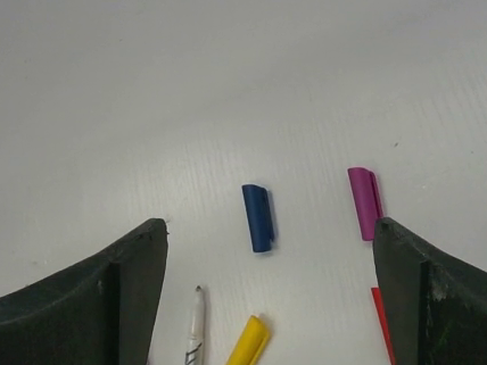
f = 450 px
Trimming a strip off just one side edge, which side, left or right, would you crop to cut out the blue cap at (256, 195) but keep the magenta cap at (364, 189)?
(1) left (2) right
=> (1) left
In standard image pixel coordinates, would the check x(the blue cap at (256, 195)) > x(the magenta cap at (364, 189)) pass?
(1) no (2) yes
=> (1) no
